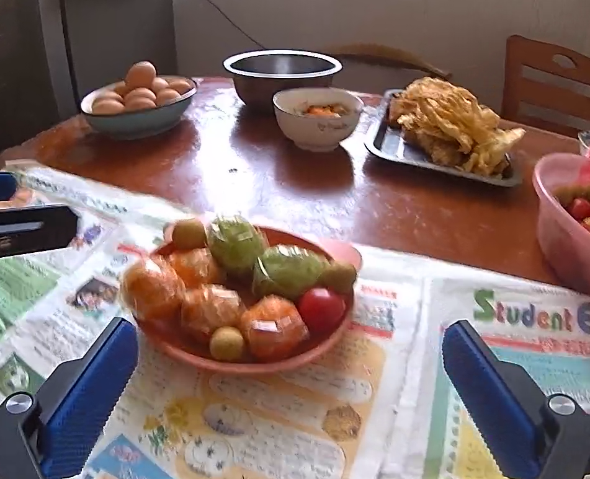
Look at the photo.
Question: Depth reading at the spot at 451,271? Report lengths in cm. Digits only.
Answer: 30.5

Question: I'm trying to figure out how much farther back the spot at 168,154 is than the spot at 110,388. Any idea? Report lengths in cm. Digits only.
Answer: 37.8

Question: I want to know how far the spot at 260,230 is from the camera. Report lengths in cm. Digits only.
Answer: 31.1

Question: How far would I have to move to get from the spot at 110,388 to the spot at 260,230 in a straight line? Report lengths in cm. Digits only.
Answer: 22.7

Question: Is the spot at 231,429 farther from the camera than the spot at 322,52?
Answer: nope

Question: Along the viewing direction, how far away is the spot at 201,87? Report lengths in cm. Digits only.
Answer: 69.1

